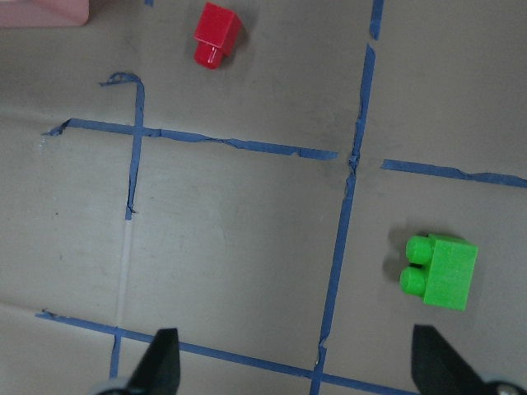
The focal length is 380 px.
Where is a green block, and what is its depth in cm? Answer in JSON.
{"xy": [441, 279], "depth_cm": 35.5}
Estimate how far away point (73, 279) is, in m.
0.464
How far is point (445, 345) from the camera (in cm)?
12.7
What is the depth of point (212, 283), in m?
0.433
